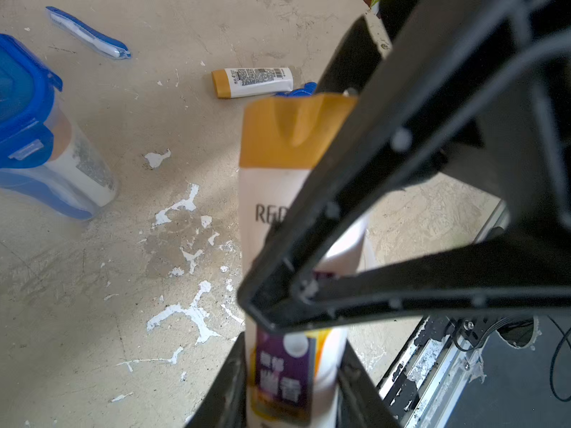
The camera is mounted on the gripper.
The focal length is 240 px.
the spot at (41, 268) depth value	24.6 cm
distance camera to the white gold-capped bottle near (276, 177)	5.8 cm
